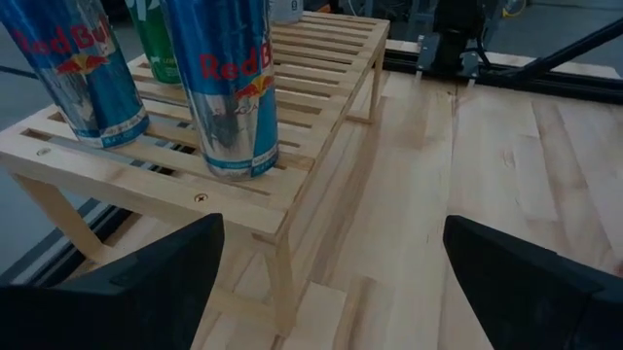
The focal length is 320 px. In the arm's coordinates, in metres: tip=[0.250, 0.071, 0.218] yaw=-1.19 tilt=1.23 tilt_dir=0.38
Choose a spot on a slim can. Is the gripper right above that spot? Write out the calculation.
Slim can: at (59, 29)
Spot straight below the gripper: below the image
Gap right in the image ≈ -0.153 m
Gap up in the image ≈ 0.117 m
Image right, in the arm's axes = (cos(yaw), sin(yaw)) = (cos(-1.19), sin(-1.19)) = (0.372, -0.928)
Image up, in the arm's axes = (-sin(yaw), cos(yaw)) = (0.928, 0.372)
Move = gap right × image right + gap up × image up = -0.153 × (0.372, -0.928) + 0.117 × (0.928, 0.372) = (0.052, 0.186) m
New position = tip + move = (0.250, 0.071) + (0.052, 0.186) = (0.302, 0.257) m
Length of the move = √(0.052² + 0.186²) = 0.193 m
Lined up (within 0.02 m)? 0.193 ≥ 0.02, so no
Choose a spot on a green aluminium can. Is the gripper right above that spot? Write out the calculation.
Green aluminium can: at (159, 59)
Spot straight below the gripper: below the image
Gap right in the image ≈ -0.147 m
Gap up in the image ≈ 0.206 m
Image right, in the arm's axes = (cos(yaw), sin(yaw)) = (cos(-1.19), sin(-1.19)) = (0.372, -0.928)
Image up, in the arm's axes = (-sin(yaw), cos(yaw)) = (0.928, 0.372)
Move = gap right × image right + gap up × image up = -0.147 × (0.372, -0.928) + 0.206 × (0.928, 0.372) = (0.136, 0.213) m
New position = tip + move = (0.250, 0.071) + (0.136, 0.213) = (0.386, 0.284) m
Length of the move = √(0.136² + 0.213²) = 0.253 m
Lined up (within 0.02 m)? 0.253 ≥ 0.02, so no
